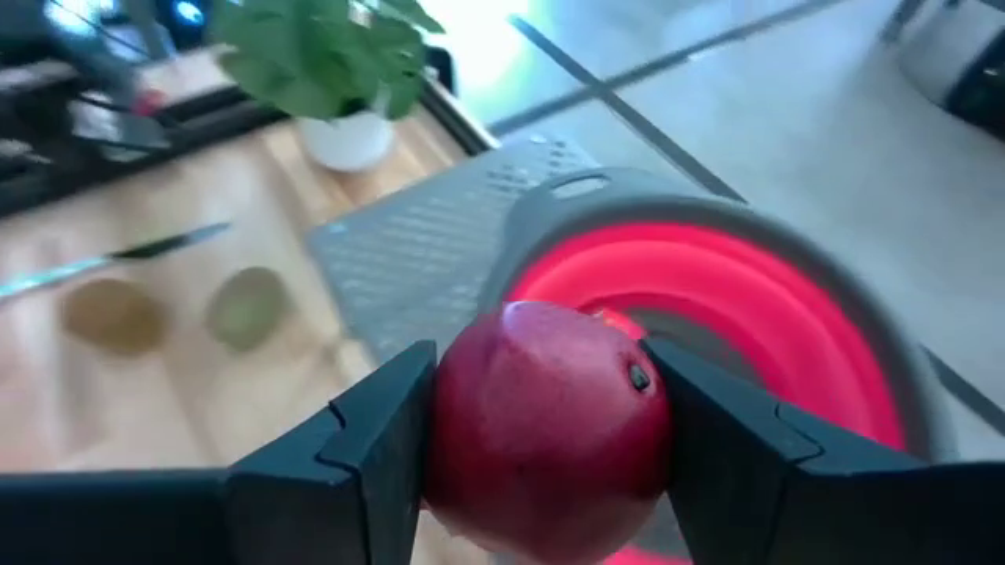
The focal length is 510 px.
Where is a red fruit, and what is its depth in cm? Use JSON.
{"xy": [550, 460], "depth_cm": 7.9}
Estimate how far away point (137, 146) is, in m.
0.530
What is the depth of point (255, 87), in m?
0.389
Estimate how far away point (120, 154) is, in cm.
52.7
